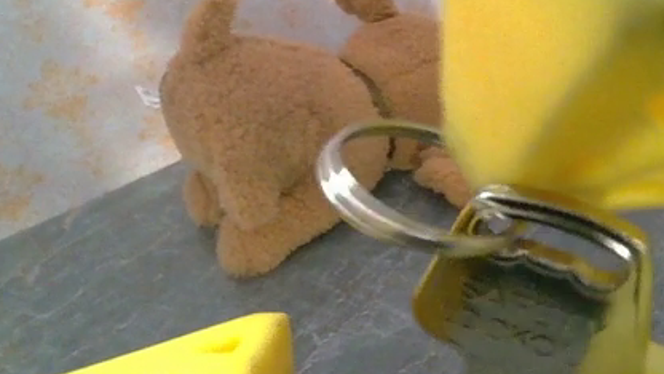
<question>lateral delta fingertips to the key at pixel 546,322</question>
<answer>right 1.6 centimetres</answer>
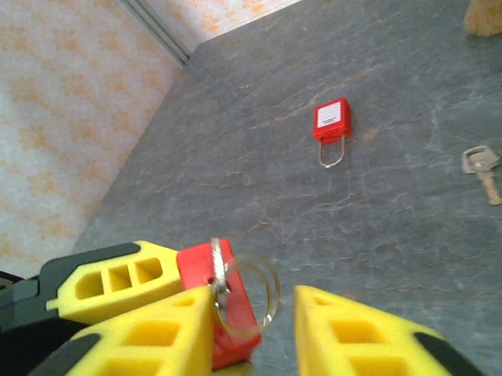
<question>lateral delta fingertips to the lock at pixel 332,117</question>
<answer>right 8.6 centimetres</answer>
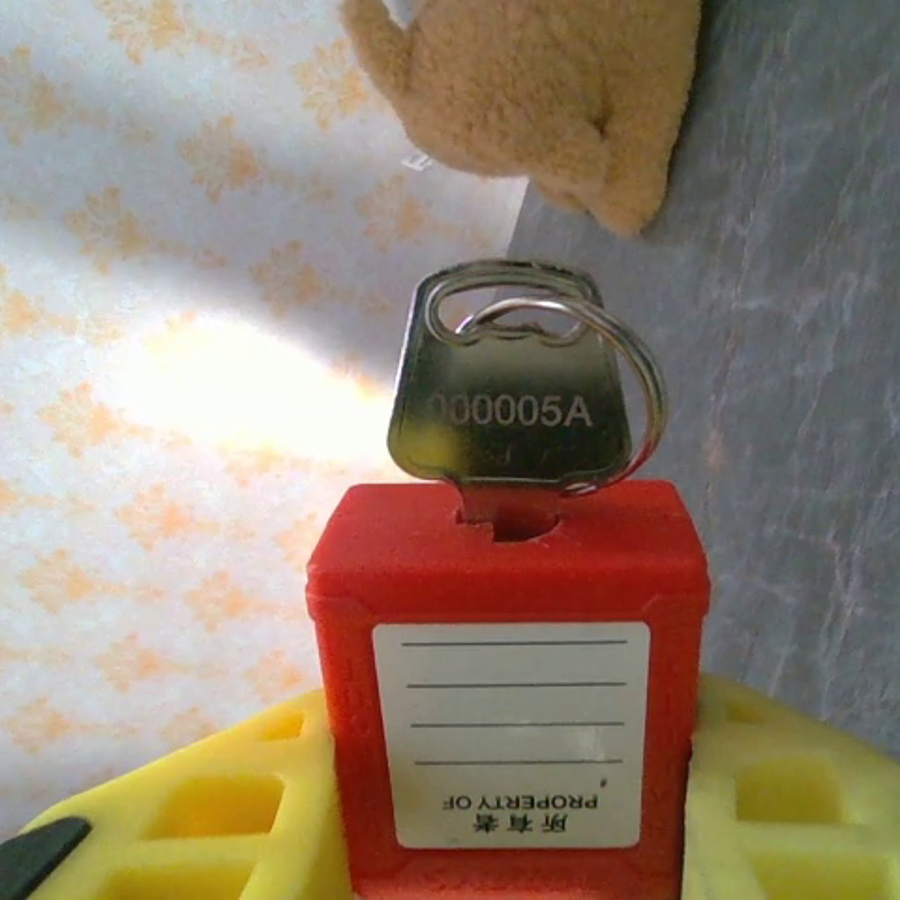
<question>lateral delta fingertips to the brown teddy bear</question>
<answer>right 1.2 centimetres</answer>
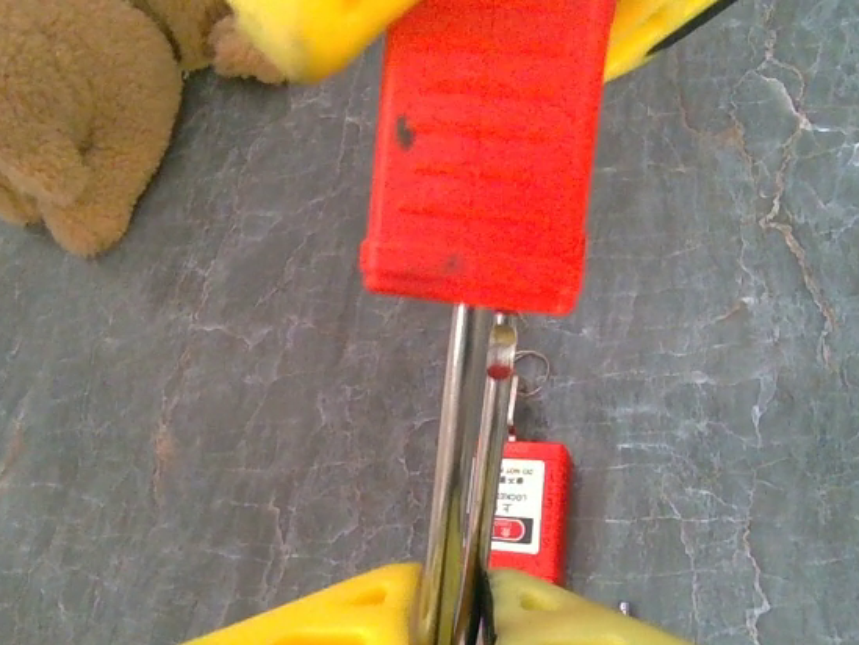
<question>lateral delta fingertips to the brown teddy bear</question>
<answer>left 19.4 centimetres</answer>
